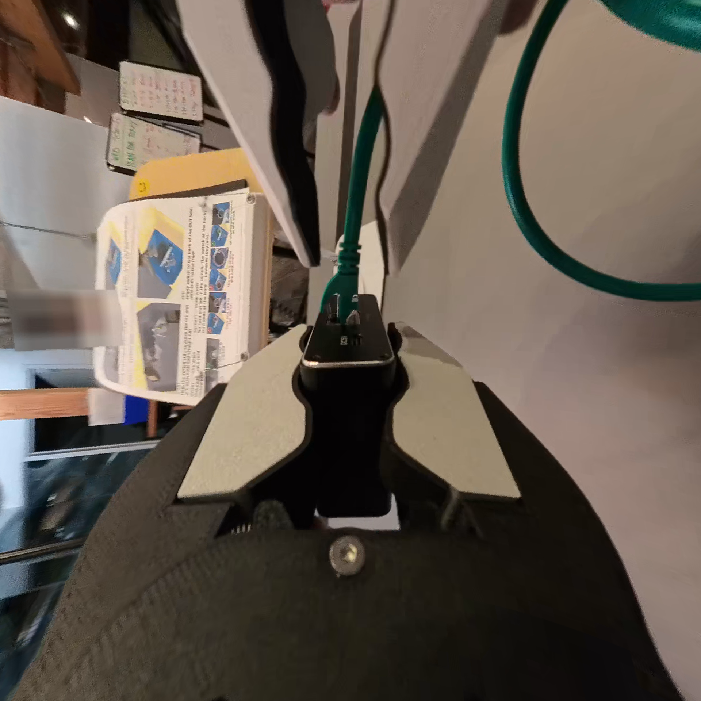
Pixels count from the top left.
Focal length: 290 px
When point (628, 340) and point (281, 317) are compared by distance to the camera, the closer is point (628, 340).
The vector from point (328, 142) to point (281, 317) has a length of 283.5 cm.
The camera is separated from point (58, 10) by 476.8 cm.
